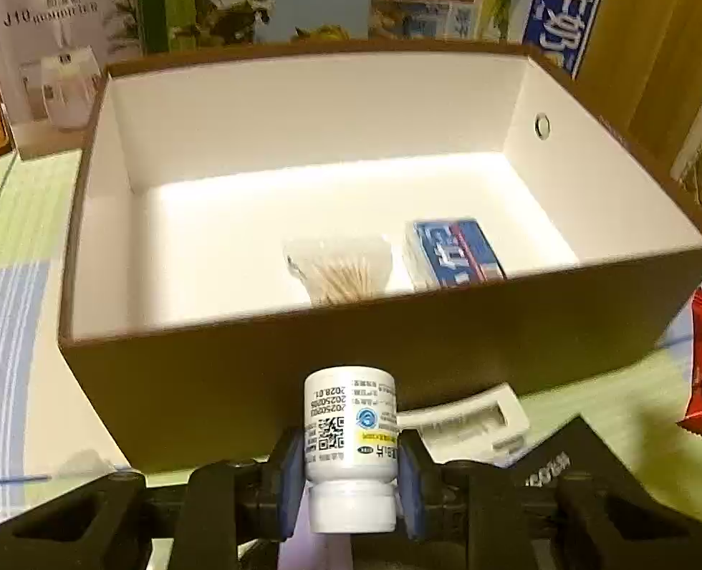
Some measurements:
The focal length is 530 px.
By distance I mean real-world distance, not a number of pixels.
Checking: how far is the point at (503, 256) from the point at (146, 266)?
About 0.262 m apart.

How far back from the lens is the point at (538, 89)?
Looks like 0.408 m.

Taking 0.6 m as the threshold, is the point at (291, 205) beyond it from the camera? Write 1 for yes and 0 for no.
0

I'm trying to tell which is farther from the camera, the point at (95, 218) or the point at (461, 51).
The point at (461, 51) sits farther back.

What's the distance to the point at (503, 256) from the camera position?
Close to 0.394 m.

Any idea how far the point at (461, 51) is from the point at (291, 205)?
About 0.184 m, straight-line.

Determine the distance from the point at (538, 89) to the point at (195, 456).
About 0.377 m, straight-line.

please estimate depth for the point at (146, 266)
The camera is 0.356 m from the point at (146, 266).

